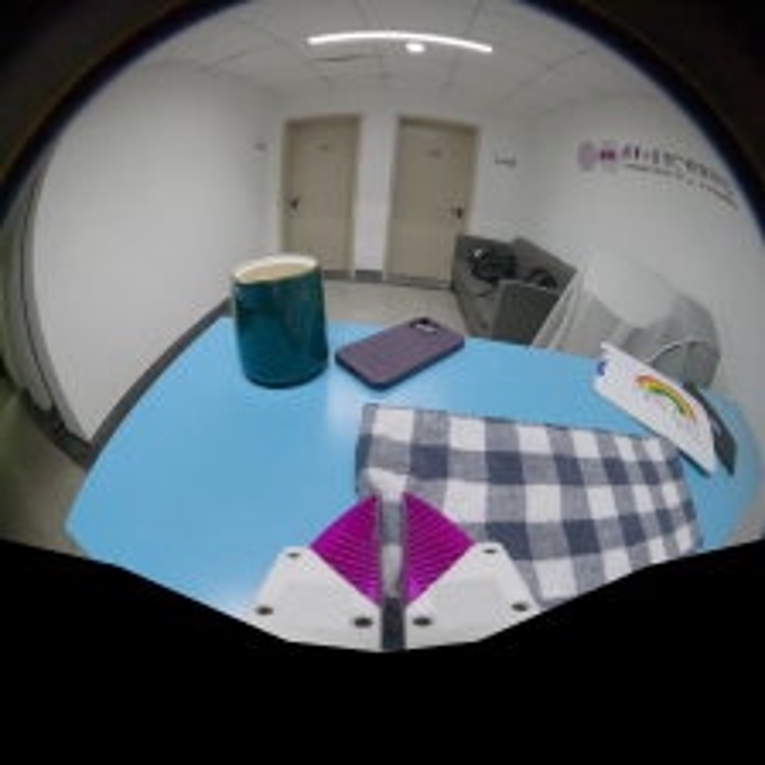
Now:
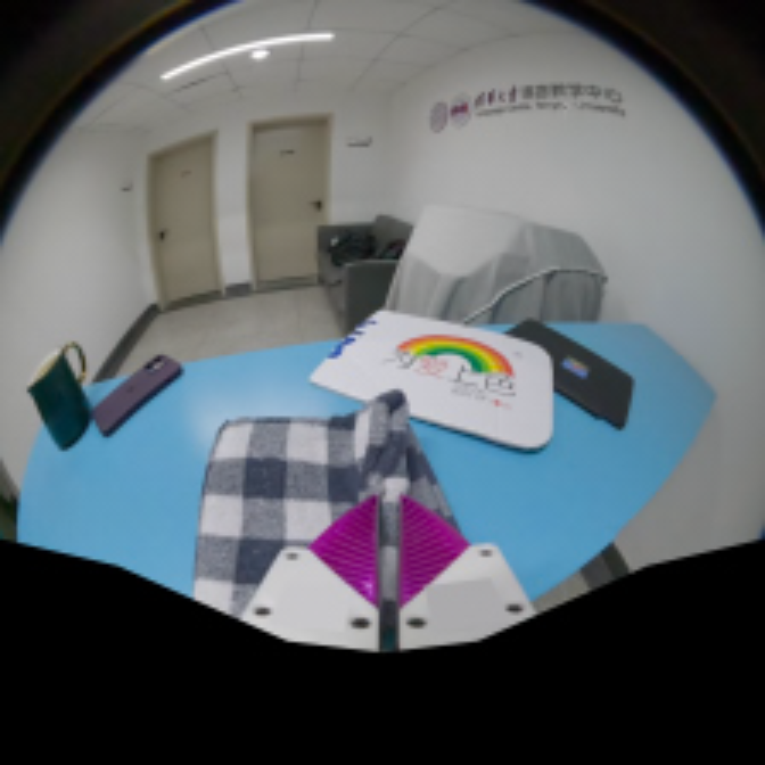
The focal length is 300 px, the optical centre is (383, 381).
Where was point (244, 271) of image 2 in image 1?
[377, 259]
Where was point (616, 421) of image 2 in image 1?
[731, 470]
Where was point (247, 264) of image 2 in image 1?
[382, 253]
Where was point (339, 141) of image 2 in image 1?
[486, 155]
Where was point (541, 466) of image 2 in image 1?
[709, 486]
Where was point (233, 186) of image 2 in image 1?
[378, 173]
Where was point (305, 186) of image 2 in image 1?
[449, 191]
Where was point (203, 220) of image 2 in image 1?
[341, 199]
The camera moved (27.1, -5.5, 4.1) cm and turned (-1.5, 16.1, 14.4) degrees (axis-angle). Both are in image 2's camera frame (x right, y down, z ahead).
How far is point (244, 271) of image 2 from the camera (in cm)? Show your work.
In image 1: (377, 259)
Lens distortion: too large to triangulate
Estimated depth: about 305.8 cm
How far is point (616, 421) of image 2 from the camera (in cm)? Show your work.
In image 1: (731, 470)
Lens distortion: too large to triangulate
Estimated depth: about 30.5 cm
